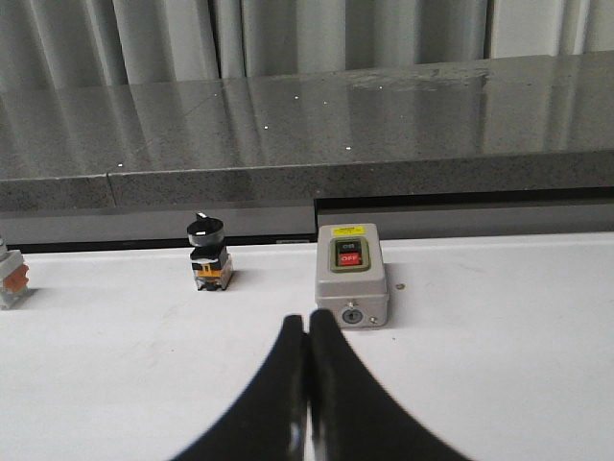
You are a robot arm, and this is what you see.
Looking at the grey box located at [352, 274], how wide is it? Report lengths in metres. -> Roughly 0.057 metres.
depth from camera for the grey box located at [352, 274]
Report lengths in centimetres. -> The grey box located at [352, 274] sits about 38.2 centimetres away.
